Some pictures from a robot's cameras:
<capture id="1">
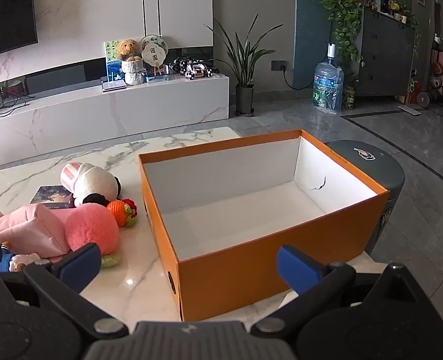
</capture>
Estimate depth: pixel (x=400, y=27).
84.4 inches
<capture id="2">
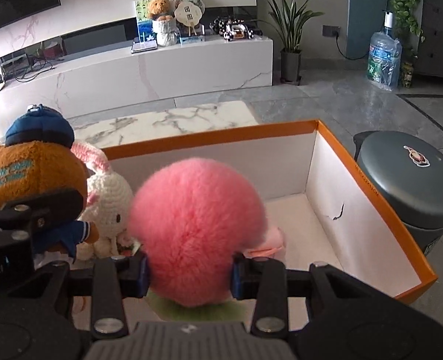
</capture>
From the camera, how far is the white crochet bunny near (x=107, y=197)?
8.6 inches
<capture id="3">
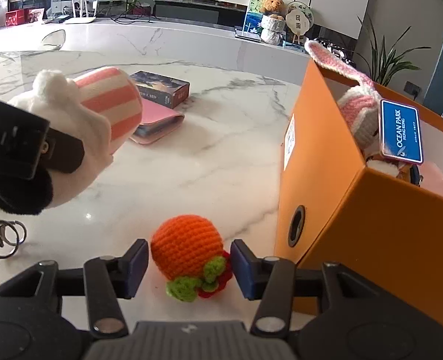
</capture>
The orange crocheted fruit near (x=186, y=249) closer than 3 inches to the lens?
no
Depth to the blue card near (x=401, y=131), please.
7.4 inches
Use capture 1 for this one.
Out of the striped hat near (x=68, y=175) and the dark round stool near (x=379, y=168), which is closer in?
the striped hat
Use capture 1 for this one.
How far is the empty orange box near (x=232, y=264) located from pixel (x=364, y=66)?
102.7 inches
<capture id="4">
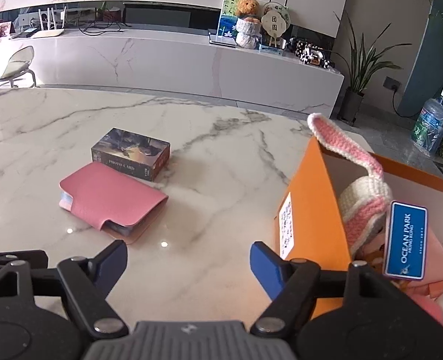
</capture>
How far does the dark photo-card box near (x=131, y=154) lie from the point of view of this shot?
12.5 inches
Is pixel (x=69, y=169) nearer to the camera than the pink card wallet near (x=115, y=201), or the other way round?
the pink card wallet near (x=115, y=201)
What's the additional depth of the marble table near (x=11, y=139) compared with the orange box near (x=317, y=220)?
5.4 inches
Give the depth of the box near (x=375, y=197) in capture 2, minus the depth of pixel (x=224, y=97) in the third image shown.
-8.4 inches
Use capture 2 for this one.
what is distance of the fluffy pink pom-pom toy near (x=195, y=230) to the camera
4.3 inches
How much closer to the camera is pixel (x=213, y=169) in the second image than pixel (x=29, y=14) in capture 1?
38.5 inches
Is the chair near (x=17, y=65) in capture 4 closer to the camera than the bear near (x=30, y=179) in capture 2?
no
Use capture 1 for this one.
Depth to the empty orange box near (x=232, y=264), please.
10.2 inches
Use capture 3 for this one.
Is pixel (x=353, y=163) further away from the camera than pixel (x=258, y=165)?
no
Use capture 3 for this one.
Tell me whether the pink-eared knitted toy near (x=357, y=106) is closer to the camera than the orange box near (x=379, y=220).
no
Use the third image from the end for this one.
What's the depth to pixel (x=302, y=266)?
11.2 inches
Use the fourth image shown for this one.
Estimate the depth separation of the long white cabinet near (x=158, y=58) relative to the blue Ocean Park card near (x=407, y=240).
46.5 inches
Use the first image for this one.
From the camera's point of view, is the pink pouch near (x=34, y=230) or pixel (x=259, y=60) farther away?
pixel (x=259, y=60)
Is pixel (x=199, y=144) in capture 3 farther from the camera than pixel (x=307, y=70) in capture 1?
no
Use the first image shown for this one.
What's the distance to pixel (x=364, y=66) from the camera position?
85.8 inches
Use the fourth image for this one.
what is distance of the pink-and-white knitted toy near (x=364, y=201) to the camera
7.5 inches
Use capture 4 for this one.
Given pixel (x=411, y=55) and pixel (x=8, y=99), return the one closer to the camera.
pixel (x=8, y=99)
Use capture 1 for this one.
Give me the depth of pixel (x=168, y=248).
10.4 inches
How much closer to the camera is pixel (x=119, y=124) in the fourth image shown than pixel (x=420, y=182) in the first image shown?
36.5 inches
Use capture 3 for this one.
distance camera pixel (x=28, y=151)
3.6 inches
